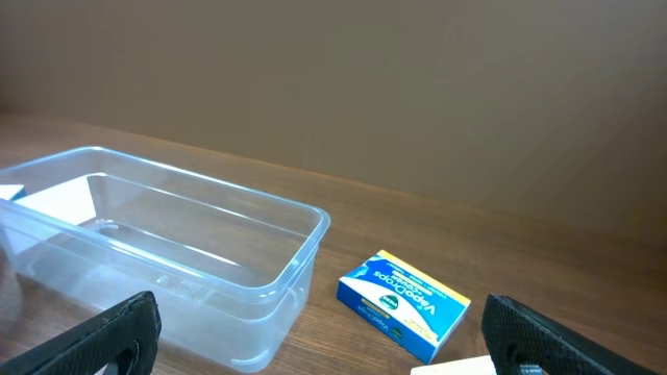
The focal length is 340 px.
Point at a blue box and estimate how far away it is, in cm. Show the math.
Pixel: (406, 303)
Edge pixels: (359, 267), (449, 333)
Apparent size = sqrt((449 - 359)^2 + (333 - 267)^2) = 112 px
True size: about 11.0 cm
Depth = focal length * true size / apparent size = 340 * 11.0 / 112 = 33.4 cm
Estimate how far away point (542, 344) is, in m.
0.072
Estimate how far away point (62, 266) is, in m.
0.300
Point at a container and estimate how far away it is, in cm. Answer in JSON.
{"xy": [126, 225], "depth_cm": 42.7}
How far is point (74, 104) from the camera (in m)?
0.745
